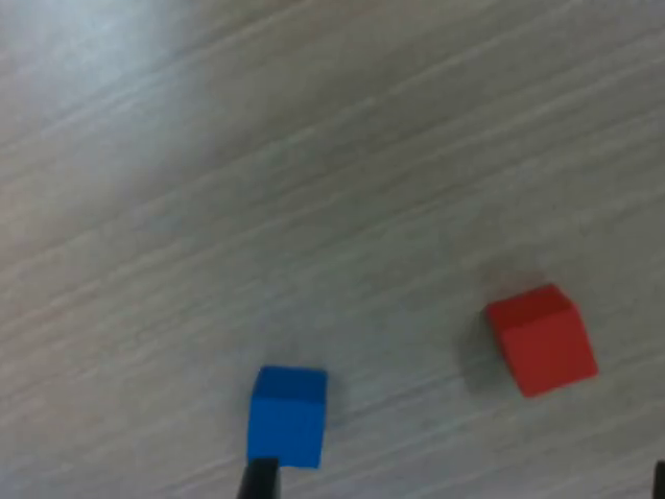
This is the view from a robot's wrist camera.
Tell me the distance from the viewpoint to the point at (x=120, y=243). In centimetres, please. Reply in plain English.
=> Approximately 22.9 cm.
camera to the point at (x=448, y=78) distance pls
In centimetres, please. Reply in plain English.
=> Its depth is about 21.1 cm.
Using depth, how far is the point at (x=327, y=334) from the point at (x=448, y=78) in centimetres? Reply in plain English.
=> The distance is about 10.0 cm.
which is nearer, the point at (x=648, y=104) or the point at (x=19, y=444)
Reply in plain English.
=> The point at (x=648, y=104) sits closer.
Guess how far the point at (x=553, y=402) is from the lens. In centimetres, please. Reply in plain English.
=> Depth: 24.1 cm.
